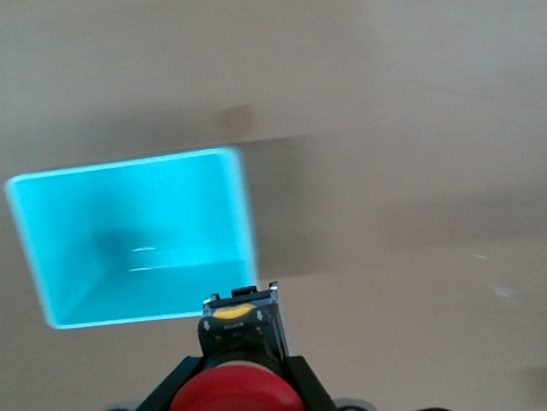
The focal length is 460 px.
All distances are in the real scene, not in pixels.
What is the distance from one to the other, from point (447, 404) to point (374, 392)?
0.211 feet

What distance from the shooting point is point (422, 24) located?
1.016 feet

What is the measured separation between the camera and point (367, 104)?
1.071ft

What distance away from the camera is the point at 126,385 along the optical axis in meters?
0.406

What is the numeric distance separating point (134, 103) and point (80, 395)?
26.9 centimetres

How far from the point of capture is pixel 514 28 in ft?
1.009

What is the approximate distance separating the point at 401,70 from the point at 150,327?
286 mm

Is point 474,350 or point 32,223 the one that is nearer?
point 32,223

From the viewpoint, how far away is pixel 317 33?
31.5cm

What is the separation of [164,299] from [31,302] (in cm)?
14.6

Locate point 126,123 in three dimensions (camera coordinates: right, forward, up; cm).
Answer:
(-10.9, 33.9, 6.1)

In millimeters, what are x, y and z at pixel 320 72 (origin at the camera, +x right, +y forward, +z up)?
(33, 322, 93)

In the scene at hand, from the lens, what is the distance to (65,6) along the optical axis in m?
0.319

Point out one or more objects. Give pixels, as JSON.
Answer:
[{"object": "cyan bin", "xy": [129, 171]}]

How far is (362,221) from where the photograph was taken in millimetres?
351

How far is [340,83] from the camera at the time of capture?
12.73 inches

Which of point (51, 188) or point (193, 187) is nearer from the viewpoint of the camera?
point (51, 188)
